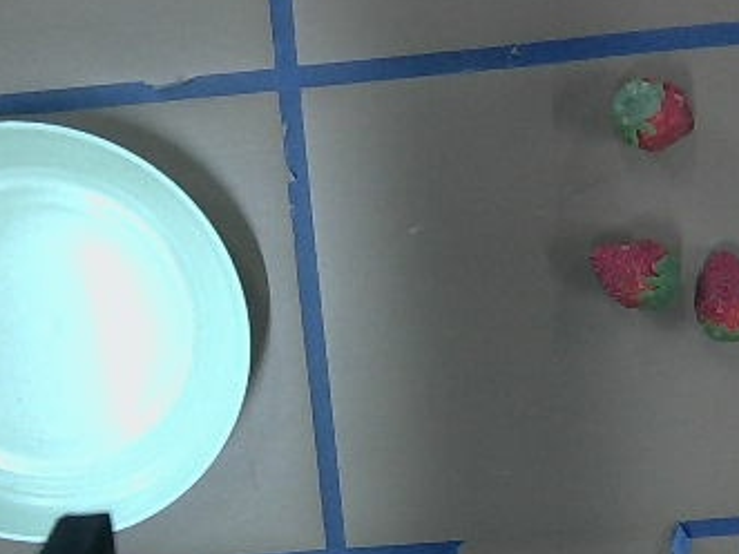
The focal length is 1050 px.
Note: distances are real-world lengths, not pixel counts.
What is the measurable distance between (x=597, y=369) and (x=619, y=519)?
79 mm

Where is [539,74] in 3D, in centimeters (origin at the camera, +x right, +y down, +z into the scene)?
(7.4, -8.9, 46.1)

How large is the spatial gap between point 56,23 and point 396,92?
0.151m

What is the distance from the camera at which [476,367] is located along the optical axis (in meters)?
0.493

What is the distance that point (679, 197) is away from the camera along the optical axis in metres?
0.474

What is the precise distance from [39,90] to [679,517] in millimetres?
363

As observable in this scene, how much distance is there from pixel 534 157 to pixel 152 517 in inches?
9.92

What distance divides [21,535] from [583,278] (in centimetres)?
28.9

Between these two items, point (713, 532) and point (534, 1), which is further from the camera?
point (713, 532)

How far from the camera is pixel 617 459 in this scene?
0.504 meters

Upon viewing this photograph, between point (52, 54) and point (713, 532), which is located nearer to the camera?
point (52, 54)

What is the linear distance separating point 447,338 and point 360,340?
0.041 meters

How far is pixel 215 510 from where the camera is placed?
51.1 cm

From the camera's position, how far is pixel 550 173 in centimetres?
47.1

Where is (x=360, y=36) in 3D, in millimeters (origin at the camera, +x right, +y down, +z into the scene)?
(-4, -105, 457)

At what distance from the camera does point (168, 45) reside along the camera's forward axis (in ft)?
1.502

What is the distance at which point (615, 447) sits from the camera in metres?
0.503

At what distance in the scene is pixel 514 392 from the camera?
19.54 inches

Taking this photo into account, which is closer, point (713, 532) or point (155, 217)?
point (155, 217)

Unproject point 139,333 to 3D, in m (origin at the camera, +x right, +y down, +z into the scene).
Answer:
(-0.106, 0.026, 0.482)

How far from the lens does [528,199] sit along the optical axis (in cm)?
47.4
